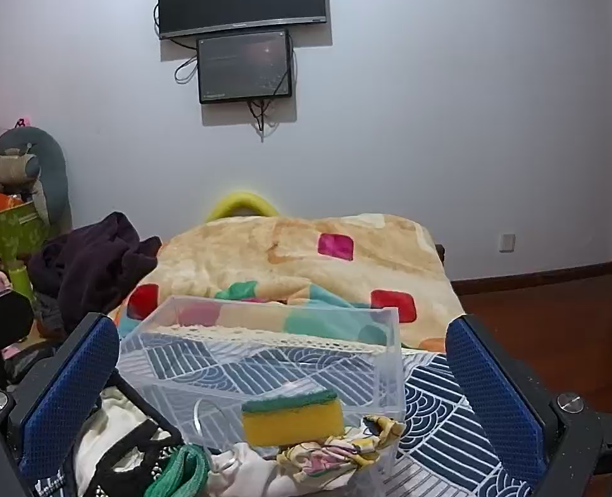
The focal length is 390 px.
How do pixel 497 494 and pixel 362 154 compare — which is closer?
pixel 497 494

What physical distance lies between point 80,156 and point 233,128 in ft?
2.62

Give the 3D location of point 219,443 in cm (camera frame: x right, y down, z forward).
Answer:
(-6.9, 16.6, 29.5)

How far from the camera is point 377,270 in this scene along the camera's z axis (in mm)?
846

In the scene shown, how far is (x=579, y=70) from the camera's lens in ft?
4.89

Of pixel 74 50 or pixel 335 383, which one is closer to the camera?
pixel 335 383

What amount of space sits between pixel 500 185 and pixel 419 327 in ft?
4.47

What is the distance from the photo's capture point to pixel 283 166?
66.28 inches

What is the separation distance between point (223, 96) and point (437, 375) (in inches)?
56.67

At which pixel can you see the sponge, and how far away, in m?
(291, 418), 0.231 m

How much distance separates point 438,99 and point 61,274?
159.0cm

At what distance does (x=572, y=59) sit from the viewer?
147.4cm

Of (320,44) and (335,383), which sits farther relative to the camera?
(320,44)

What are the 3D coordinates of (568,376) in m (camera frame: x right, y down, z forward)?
(0.997, 0.505, 1.185)

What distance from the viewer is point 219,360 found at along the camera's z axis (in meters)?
0.44

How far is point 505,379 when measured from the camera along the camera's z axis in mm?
86

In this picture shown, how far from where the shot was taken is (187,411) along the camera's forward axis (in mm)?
289

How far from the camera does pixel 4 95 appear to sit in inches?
60.56
